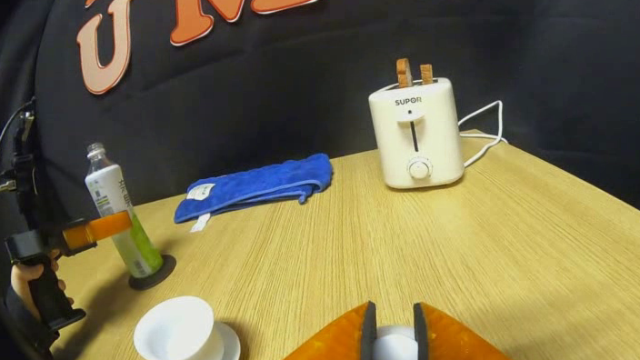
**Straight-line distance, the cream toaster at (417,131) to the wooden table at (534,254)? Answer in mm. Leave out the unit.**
237

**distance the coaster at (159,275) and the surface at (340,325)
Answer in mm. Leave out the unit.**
363

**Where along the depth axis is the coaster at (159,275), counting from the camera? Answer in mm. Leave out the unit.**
364

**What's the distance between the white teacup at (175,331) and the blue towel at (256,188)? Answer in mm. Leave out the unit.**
405

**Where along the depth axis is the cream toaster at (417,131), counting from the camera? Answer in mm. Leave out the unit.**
372

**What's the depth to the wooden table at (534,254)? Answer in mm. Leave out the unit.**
199

